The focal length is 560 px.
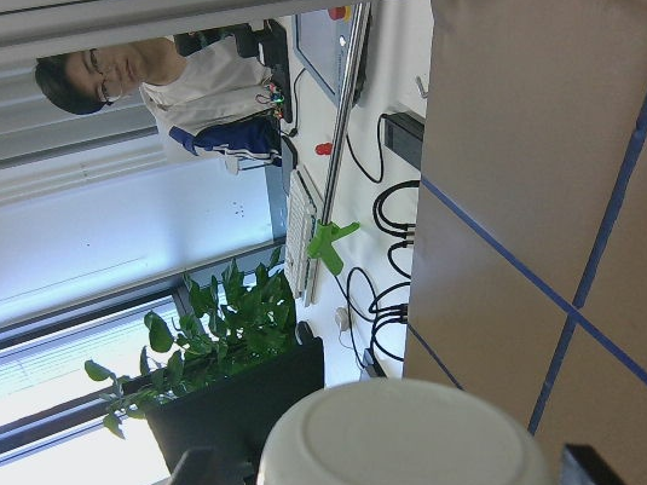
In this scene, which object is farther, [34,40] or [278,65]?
[278,65]

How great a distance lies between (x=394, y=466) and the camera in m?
0.116

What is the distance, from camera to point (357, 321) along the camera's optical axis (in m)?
1.210

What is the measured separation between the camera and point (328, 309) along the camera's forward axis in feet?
4.503

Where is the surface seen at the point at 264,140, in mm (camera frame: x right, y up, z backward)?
(-162, 278, -1554)

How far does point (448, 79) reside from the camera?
531mm

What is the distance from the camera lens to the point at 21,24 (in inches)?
14.26

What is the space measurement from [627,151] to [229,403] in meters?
0.782

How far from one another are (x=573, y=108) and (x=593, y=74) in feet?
0.099

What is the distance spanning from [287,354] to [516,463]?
35.20 inches

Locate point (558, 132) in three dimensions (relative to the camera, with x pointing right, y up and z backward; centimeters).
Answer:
(17.8, 8.4, -42.4)

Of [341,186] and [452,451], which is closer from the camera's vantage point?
[452,451]

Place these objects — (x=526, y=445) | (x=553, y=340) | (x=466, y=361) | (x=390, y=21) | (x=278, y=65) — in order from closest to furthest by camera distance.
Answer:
1. (x=526, y=445)
2. (x=553, y=340)
3. (x=466, y=361)
4. (x=390, y=21)
5. (x=278, y=65)

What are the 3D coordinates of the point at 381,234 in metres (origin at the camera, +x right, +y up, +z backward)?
(0.099, 0.014, -0.957)

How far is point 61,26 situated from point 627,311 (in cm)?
44.3

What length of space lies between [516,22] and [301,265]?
98.1cm

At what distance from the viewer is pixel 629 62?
1.153 feet

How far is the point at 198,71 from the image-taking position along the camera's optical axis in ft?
4.523

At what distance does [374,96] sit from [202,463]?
0.757 meters

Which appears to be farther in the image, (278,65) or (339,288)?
(339,288)

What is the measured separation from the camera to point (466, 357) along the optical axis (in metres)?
0.658

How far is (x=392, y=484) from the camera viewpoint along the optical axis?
112mm

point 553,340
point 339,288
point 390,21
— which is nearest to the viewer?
point 553,340
